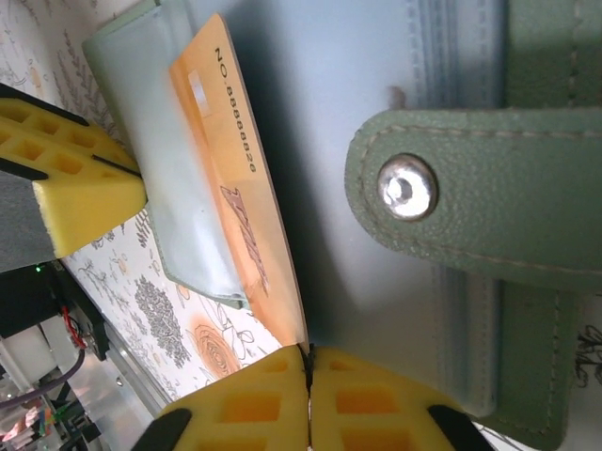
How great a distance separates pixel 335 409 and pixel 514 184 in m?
0.046

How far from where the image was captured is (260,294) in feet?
0.340

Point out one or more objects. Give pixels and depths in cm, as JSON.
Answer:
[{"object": "orange card", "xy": [240, 216], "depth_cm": 9.7}]

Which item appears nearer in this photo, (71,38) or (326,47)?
(326,47)

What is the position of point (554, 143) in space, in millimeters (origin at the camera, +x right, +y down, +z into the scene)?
(31, -10, 45)

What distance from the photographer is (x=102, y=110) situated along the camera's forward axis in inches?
6.58

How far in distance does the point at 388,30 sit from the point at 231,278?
3.47 inches

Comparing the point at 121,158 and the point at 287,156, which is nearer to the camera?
the point at 287,156

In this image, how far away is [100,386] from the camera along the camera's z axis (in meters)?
0.473

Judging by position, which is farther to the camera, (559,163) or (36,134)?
(36,134)

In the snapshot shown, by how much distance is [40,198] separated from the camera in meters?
0.122

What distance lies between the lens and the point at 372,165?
6.2 centimetres

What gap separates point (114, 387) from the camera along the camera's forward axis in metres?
0.405

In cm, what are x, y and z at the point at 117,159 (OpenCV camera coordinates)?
(-7.6, -2.7, 14.9)

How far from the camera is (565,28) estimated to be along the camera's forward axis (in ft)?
0.166

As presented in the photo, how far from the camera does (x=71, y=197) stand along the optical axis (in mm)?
129

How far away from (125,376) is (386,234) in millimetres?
362

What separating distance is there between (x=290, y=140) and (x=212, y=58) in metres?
0.025
